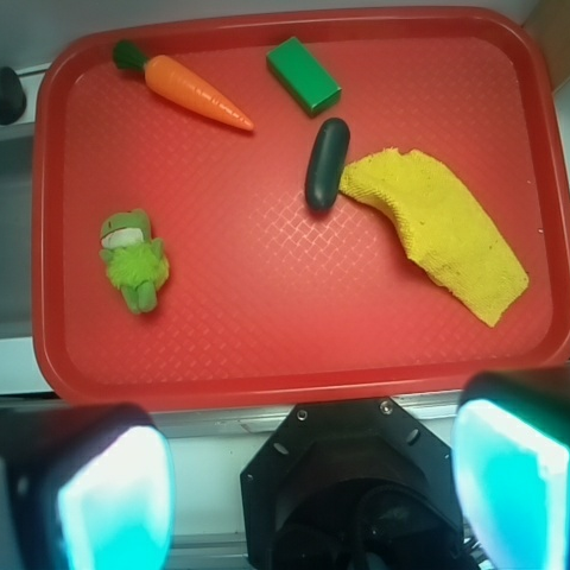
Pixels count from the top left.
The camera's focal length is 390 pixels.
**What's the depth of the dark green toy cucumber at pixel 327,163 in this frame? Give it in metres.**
0.275 metres

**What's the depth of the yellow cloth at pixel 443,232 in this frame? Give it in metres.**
0.265 metres

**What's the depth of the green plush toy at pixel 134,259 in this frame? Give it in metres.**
0.259 metres

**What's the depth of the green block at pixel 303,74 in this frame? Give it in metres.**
0.292 metres

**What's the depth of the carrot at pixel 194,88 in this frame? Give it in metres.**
0.286 metres

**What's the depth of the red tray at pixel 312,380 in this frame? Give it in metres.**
0.275 metres

